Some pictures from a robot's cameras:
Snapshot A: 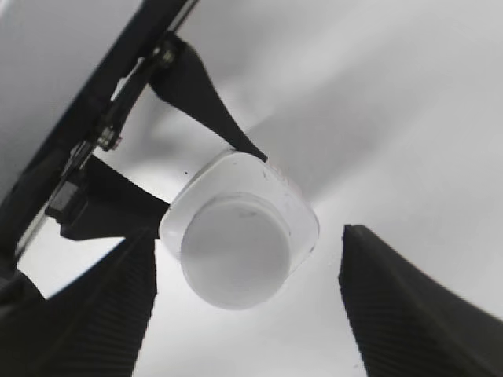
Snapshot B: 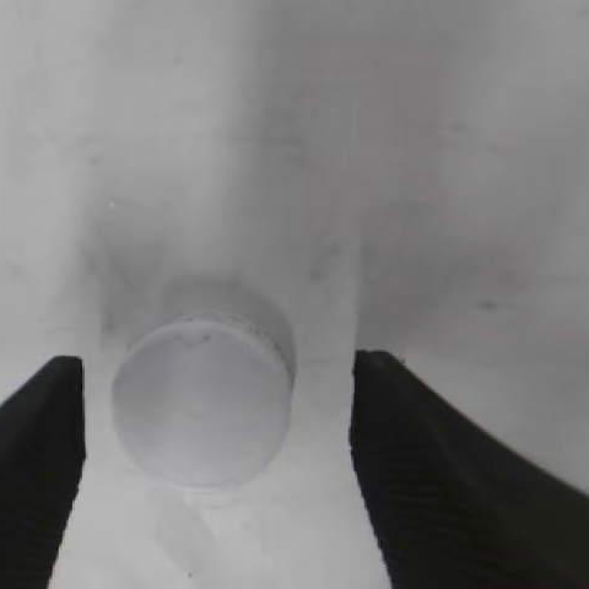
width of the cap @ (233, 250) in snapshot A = 3.8cm
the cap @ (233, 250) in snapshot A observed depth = 13.6cm
